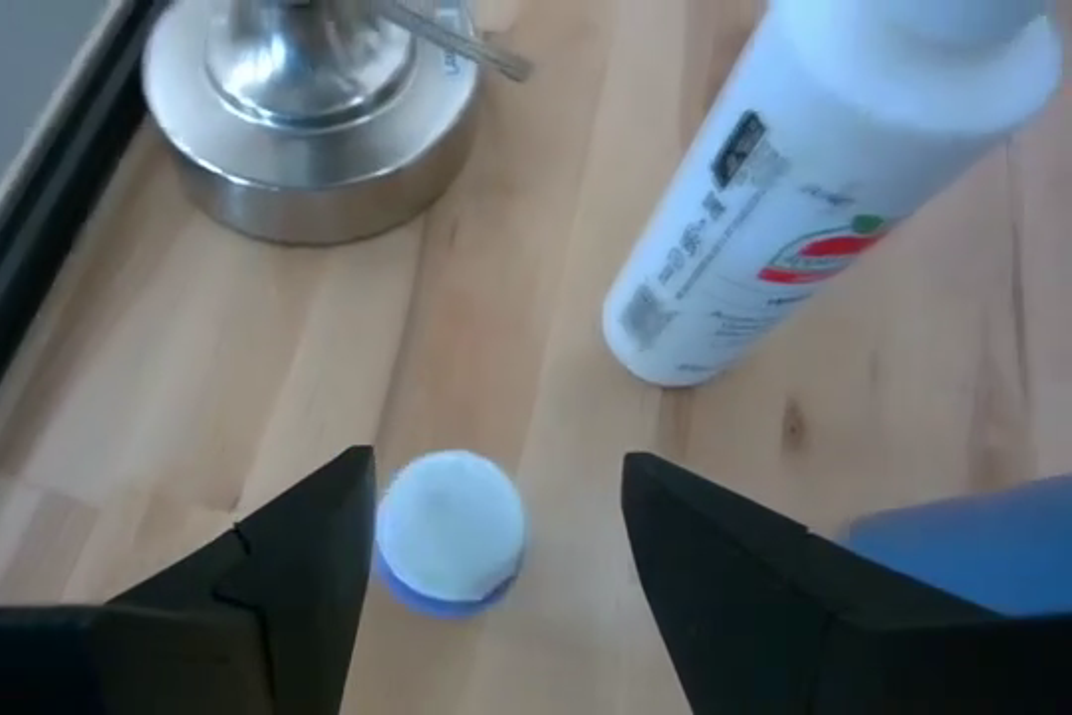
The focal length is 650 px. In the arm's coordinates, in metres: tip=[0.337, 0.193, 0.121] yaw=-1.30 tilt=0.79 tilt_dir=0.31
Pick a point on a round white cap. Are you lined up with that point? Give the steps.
Round white cap: at (451, 525)
Going straight down, the gripper lands at: (499, 489)
Error right in the picture ≈ -0.009 m
Error up in the picture ≈ -0.006 m
Picture right, in the arm's axes = (cos(yaw), sin(yaw)) = (cos(-1.30), sin(-1.30)) = (0.267, -0.964)
Picture up, in the arm's axes = (-sin(yaw), cos(yaw)) = (0.964, 0.267)
Move = error right × picture right + error up × picture up = -0.009 × (0.267, -0.964) + (-0.006) × (0.964, 0.267) = (-0.008, 0.007) m
Goal = tip + move = (0.337, 0.193) + (-0.008, 0.007) = (0.329, 0.200) m
Distance to move = √((-0.008)² + 0.007²) = 0.011 m
Lined up (within 0.02 m)? 0.011 < 0.02, so yes
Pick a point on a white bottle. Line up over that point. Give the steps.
White bottle: at (814, 179)
Going straight down, the gripper lands at: (499, 489)
Error right in the picture ≈ 0.062 m
Error up in the picture ≈ 0.054 m
Picture right, in the arm's axes = (cos(yaw), sin(yaw)) = (cos(-1.30), sin(-1.30)) = (0.267, -0.964)
Picture up, in the arm's axes = (-sin(yaw), cos(yaw)) = (0.964, 0.267)
Move = error right × picture right + error up × picture up = 0.062 × (0.267, -0.964) + 0.054 × (0.964, 0.267) = (0.069, -0.045) m
Goal = tip + move = (0.337, 0.193) + (0.069, -0.045) = (0.406, 0.148) m
Distance to move = √(0.069² + (-0.045)²) = 0.082 m
Lined up to begin with (within 0.02 m)? 0.082 ≥ 0.02, so no
